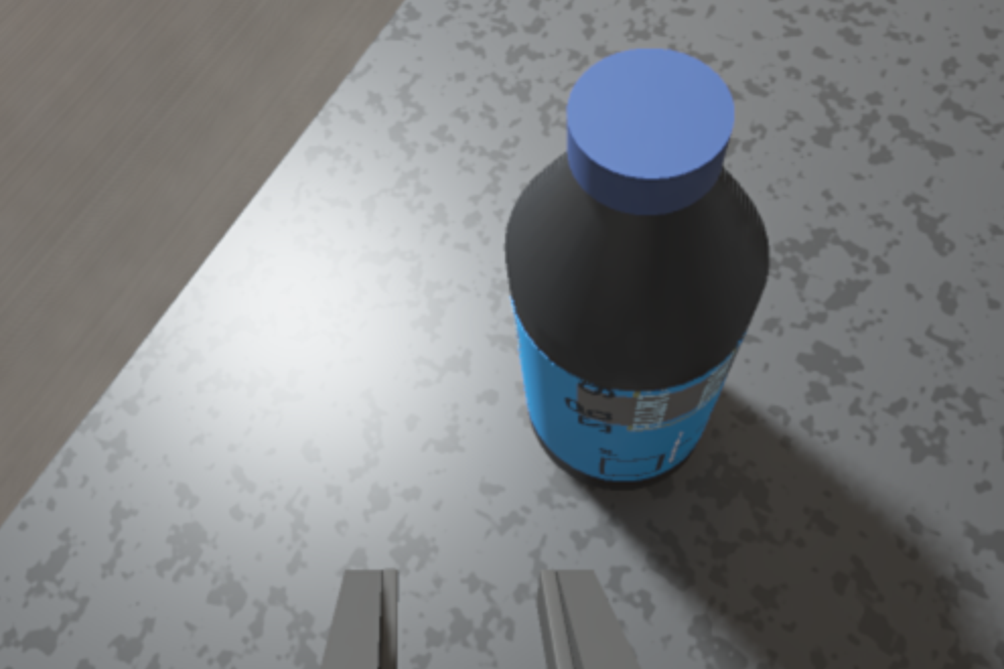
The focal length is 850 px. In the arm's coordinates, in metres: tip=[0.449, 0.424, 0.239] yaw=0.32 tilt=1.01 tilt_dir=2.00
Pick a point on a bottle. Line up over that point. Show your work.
Bottle: at (633, 270)
Where the gripper would land if lowered vertically: (523, 654)
Offset right in the picture ≈ 0.034 m
Offset up in the picture ≈ 0.061 m
Picture right, in the arm's axes = (cos(yaw), sin(yaw)) = (cos(0.32), sin(0.32)) = (0.949, 0.315)
Picture up, in the arm's axes = (-sin(yaw), cos(yaw)) = (-0.315, 0.949)
Move = offset right × picture right + offset up × picture up = 0.034 × (0.949, 0.315) + 0.061 × (-0.315, 0.949) = (0.013, 0.069) m
New position = tip + move = (0.449, 0.424) + (0.013, 0.069) = (0.462, 0.493) m
Length of the move = √(0.013² + 0.069²) = 0.070 m
Lined up before the move (within 0.02 m)? 0.070 ≥ 0.02, so no
